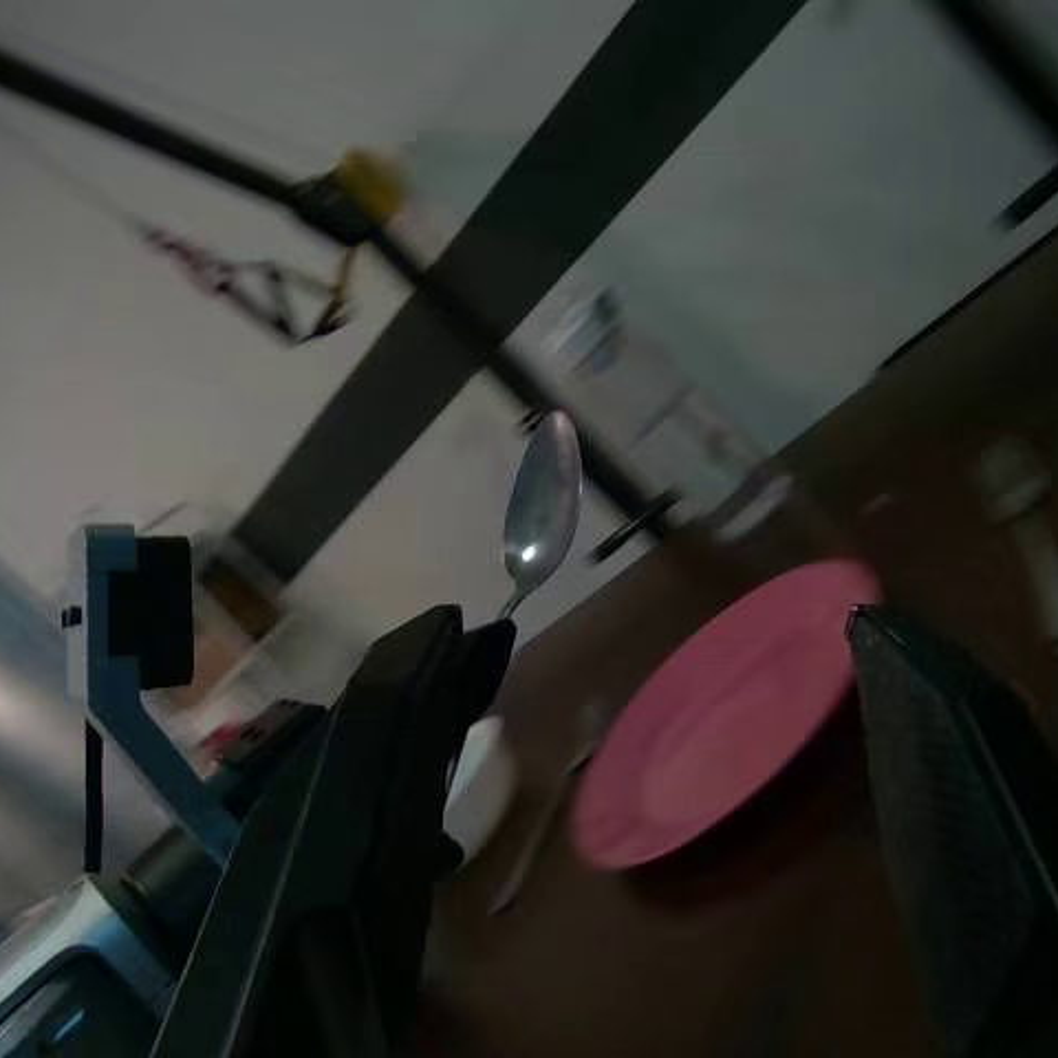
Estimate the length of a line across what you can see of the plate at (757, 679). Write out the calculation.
True size ≈ 20.7 cm
Opposite edges: (582, 855), (869, 568)
Apparent size = √((869 - 582)² + (855 - 568)²) = 406 px
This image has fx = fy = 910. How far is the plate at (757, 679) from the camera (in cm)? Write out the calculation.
Depth = focal length × true size / apparent size = 910 × 20.7 / 406 = 46.4 cm
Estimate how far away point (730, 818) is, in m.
0.377
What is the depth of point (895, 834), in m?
0.094
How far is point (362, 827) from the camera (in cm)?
7.1
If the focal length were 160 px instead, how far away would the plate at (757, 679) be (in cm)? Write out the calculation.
Depth = focal length × true size / apparent size = 160 × 20.7 / 406 = 8.2 cm
